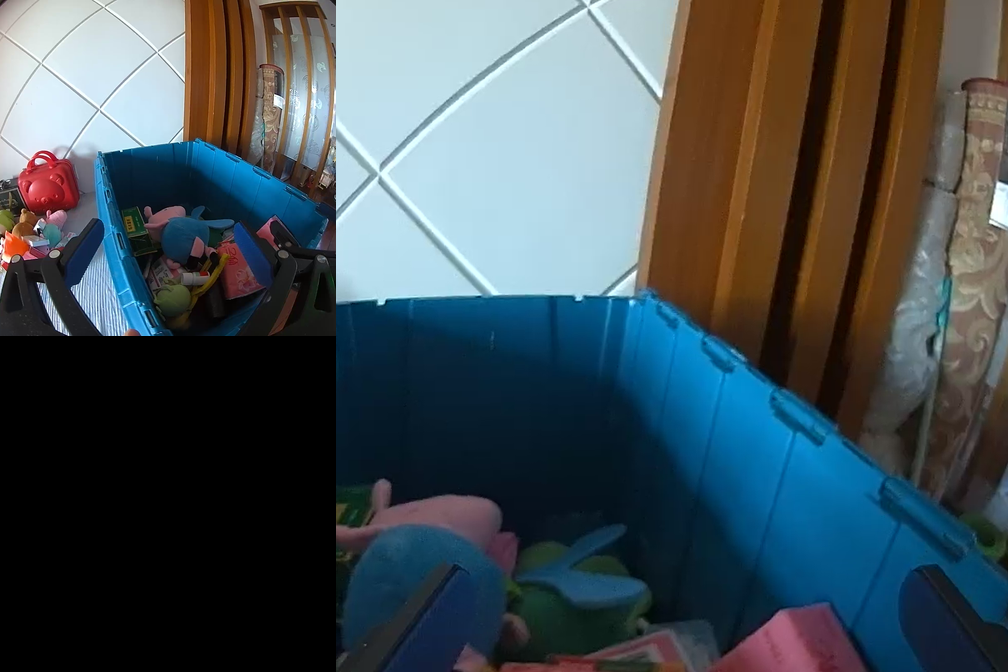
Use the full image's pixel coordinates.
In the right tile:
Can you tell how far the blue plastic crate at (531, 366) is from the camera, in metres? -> About 0.586m.
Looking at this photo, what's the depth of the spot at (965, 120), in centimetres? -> About 89.7cm.
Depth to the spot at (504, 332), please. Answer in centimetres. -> About 56.6cm.
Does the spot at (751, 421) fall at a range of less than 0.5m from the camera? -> Yep.
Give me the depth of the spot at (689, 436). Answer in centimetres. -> About 45.3cm.
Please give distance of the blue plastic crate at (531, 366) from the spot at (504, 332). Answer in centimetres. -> About 5.3cm.
